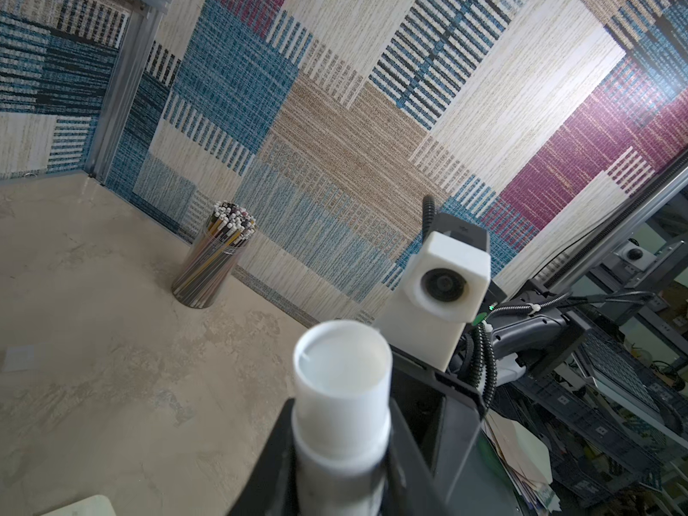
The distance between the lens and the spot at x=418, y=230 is 67.2 centimeters.
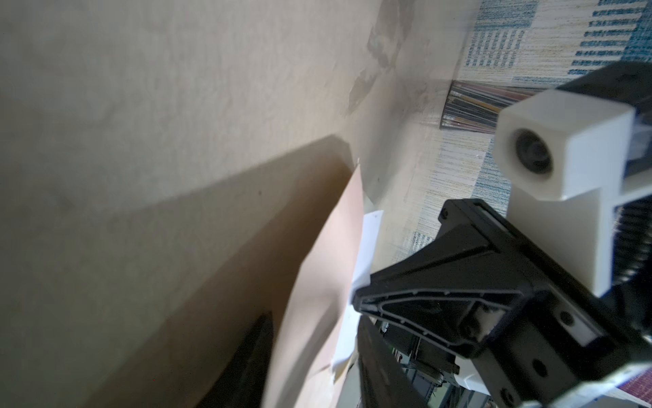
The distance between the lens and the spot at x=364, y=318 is 8.7 centimeters.
